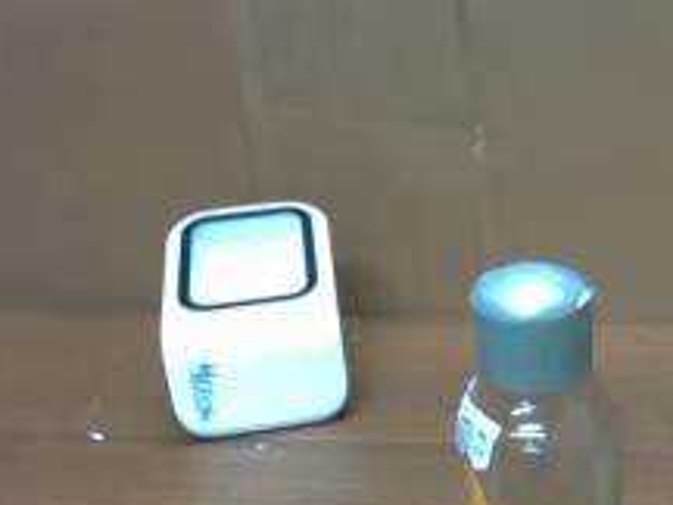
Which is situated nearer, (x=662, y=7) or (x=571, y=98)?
(x=662, y=7)

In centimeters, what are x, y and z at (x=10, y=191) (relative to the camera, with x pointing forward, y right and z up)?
(76.2, -21.3, 3.8)

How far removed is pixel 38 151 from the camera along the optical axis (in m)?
0.741

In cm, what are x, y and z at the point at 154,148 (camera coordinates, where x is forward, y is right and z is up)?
(70.4, -11.1, 6.5)

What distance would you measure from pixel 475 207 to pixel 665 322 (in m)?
0.137

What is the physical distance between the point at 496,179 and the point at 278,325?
0.556 feet

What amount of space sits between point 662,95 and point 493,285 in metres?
0.345

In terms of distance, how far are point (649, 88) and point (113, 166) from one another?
14.06 inches

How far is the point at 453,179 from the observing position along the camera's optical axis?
625 millimetres

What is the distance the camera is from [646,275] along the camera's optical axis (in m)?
0.593

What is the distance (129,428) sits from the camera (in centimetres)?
57.6

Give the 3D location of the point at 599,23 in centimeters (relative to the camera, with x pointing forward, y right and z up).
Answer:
(55.9, 14.6, 12.8)

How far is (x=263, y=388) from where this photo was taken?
0.536 meters

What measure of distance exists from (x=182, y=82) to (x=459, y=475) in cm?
32.8

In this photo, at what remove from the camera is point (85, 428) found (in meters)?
0.584

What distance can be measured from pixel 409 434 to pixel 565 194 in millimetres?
182

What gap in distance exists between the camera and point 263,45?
0.648 meters

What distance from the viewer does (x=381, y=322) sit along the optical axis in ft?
2.175

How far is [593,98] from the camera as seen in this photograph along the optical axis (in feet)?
1.882
